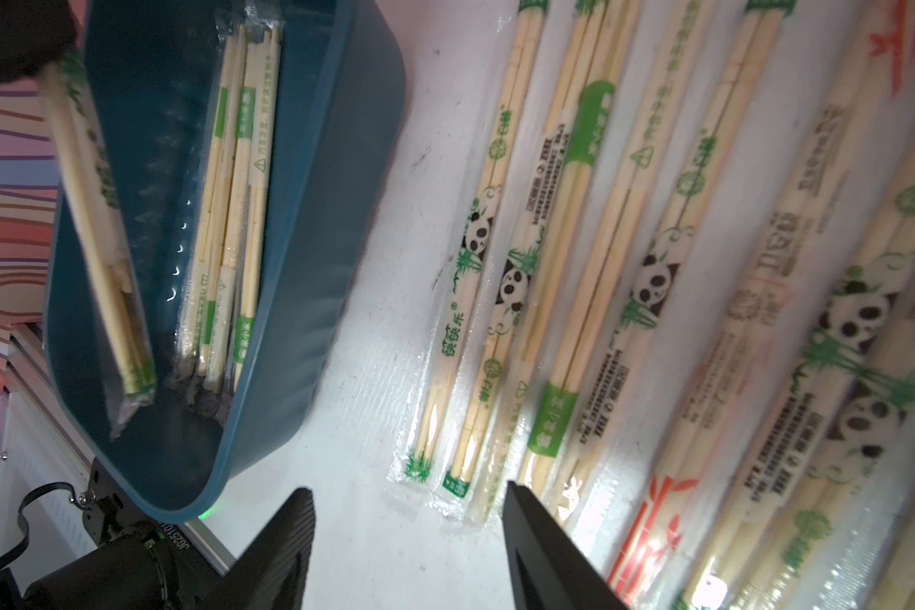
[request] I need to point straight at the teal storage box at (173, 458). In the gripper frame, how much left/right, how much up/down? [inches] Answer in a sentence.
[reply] Aligning the claw with the teal storage box at (173, 458) in the gripper frame takes 5.0 in left and 2.3 in down.
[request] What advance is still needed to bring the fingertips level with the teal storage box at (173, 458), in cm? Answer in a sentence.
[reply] Moving straight along its axis, the tool tip reaches the level of the teal storage box at (173, 458) after 6.7 cm.
